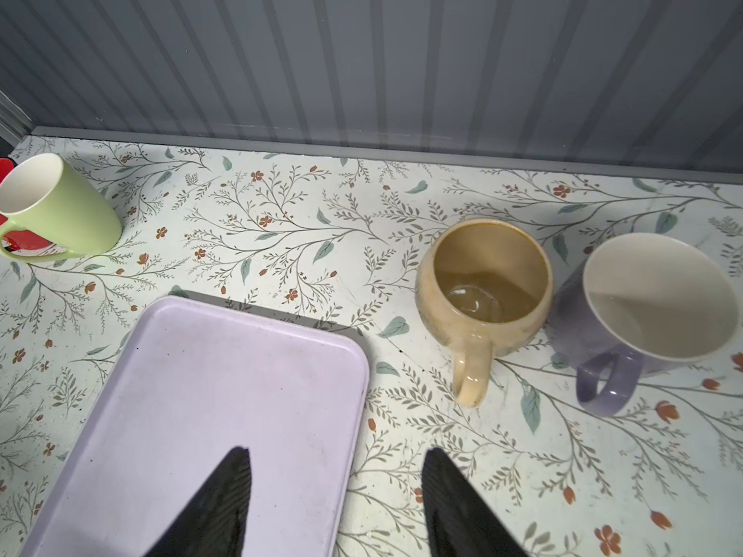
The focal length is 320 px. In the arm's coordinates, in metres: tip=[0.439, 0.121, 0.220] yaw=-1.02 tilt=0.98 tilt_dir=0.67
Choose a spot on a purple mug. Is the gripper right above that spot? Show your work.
Purple mug: pixel (656, 303)
Going straight down, the gripper lands at: (375, 468)
Offset right in the picture: about 0.234 m
Offset up in the picture: about 0.108 m
Picture right, in the arm's axes = (cos(yaw), sin(yaw)) = (cos(-1.02), sin(-1.02)) = (0.523, -0.852)
Picture up, in the arm's axes = (-sin(yaw), cos(yaw)) = (0.852, 0.523)
Move = offset right * picture right + offset up * picture up = 0.234 * (0.523, -0.852) + 0.108 * (0.852, 0.523) = (0.214, -0.143) m
Target = tip + move = (0.439, 0.121) + (0.214, -0.143) = (0.653, -0.022) m
Length of the move = sqrt(0.214^2 + (-0.143)^2) = 0.257 m
Lined up (within 0.02 m)? 0.257 >= 0.02, so no
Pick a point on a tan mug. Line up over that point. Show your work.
Tan mug: pixel (484, 289)
Going straight down, the gripper lands at: (375, 468)
Offset right in the picture: about 0.114 m
Offset up in the picture: about 0.142 m
Picture right, in the arm's axes = (cos(yaw), sin(yaw)) = (cos(-1.02), sin(-1.02)) = (0.523, -0.852)
Picture up, in the arm's axes = (-sin(yaw), cos(yaw)) = (0.852, 0.523)
Move = offset right * picture right + offset up * picture up = 0.114 * (0.523, -0.852) + 0.142 * (0.852, 0.523) = (0.181, -0.023) m
Target = tip + move = (0.439, 0.121) + (0.181, -0.023) = (0.620, 0.098) m
Length of the move = sqrt(0.181^2 + (-0.023)^2) = 0.182 m
Lined up already (within 0.02 m)? 0.182 >= 0.02, so no
